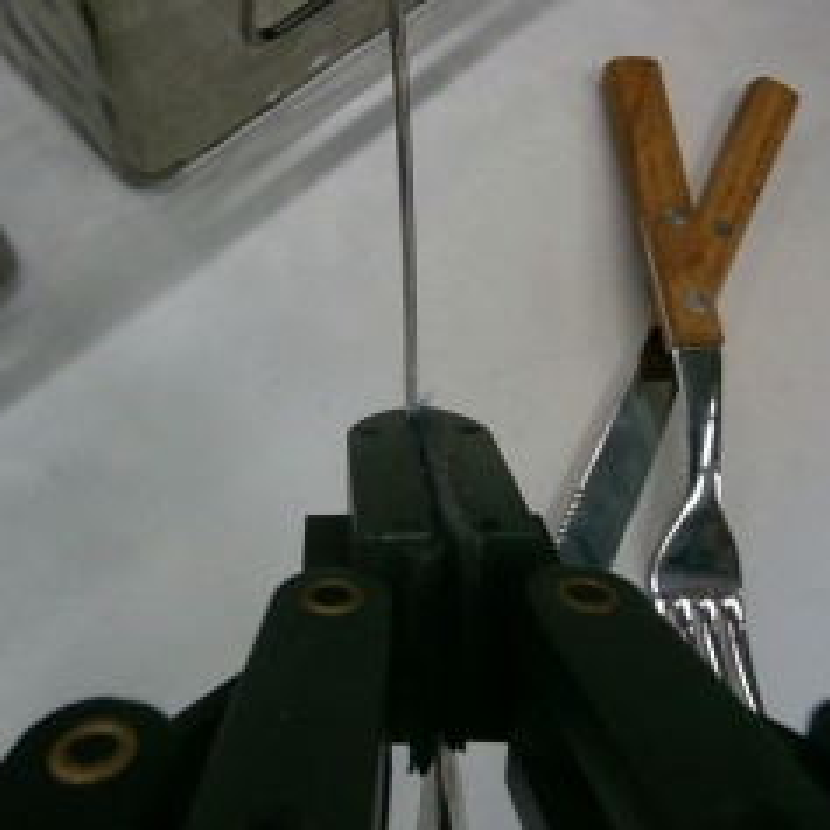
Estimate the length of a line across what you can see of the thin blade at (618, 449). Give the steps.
Actual size ≈ 1.5 cm
Endpoints: (599, 441), (650, 462)
Size in the image = √((650 - 599)² + (462 - 441)²) = 55 px
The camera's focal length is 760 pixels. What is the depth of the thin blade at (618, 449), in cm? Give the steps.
Depth = focal length · actual size / size in the image = 760 · 1.5 / 55 = 20.7 cm
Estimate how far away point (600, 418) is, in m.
0.201
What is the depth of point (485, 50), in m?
0.230
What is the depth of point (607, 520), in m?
0.191
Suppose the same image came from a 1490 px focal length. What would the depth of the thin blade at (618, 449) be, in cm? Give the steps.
Depth = focal length · actual size / size in the image = 1490 · 1.5 / 55 = 40.6 cm
